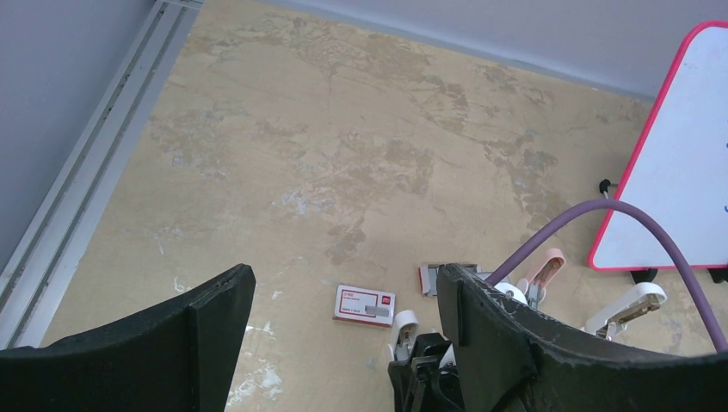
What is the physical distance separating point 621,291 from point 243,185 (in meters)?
0.539

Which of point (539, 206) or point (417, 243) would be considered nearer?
point (417, 243)

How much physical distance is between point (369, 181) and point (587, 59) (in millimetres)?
488

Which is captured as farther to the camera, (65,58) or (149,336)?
(65,58)

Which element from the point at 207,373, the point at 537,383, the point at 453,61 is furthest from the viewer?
the point at 453,61

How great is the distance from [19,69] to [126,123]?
113 millimetres

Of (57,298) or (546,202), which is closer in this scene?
(57,298)

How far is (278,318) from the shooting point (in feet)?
1.370

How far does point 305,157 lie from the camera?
508 mm

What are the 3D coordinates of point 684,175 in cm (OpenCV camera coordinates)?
(38.5, -3.7, 43.4)

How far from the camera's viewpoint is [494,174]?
21.73 inches

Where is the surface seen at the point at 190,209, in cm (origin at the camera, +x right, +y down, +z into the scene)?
(-21.1, 0.4, 45.1)

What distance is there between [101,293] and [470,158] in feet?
1.638

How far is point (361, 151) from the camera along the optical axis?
0.528 metres

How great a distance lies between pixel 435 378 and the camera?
26.9cm

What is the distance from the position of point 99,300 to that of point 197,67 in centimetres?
33.7

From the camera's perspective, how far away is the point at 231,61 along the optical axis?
1.813 feet

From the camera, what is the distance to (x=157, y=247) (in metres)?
0.426

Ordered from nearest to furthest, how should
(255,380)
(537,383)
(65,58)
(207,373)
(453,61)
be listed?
(537,383), (207,373), (255,380), (65,58), (453,61)

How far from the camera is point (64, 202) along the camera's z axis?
44.2 cm

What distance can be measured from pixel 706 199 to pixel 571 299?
0.681 ft

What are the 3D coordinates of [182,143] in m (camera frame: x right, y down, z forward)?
(-0.238, -0.082, 0.485)

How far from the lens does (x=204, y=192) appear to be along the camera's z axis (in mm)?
463
